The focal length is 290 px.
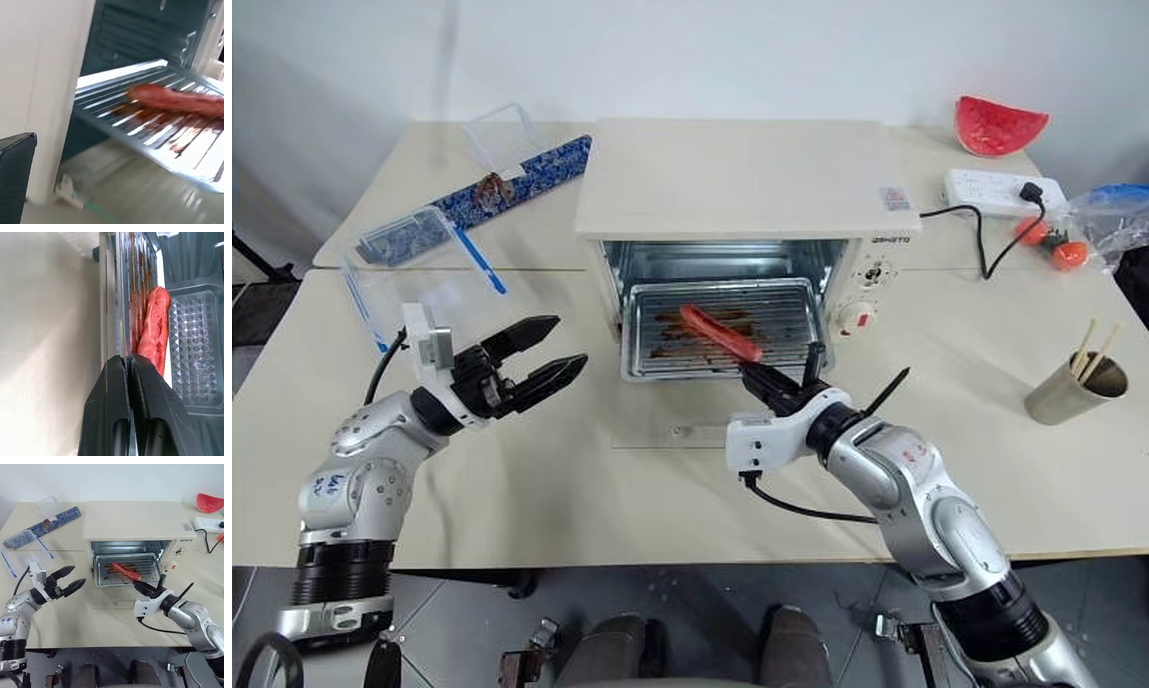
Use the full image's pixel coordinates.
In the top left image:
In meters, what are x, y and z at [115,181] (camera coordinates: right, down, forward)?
(0.004, 0.070, 0.284)

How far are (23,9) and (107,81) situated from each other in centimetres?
16.3

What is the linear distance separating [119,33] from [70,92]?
30.8 cm

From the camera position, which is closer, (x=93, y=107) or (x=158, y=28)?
(x=93, y=107)

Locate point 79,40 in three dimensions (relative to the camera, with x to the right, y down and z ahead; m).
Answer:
(-0.016, -0.037, 0.150)

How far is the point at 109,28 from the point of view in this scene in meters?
0.450

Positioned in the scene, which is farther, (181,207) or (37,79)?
(181,207)

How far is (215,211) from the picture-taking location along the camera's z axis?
276 mm

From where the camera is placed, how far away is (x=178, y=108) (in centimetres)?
28.7

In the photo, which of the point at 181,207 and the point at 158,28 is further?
the point at 158,28

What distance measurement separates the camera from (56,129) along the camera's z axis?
0.567ft

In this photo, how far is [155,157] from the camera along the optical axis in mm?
193

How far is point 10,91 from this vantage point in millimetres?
184

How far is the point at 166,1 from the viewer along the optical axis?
0.410m

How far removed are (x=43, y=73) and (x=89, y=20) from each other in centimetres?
4.1

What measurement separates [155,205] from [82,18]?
190 millimetres

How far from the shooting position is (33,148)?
102 millimetres
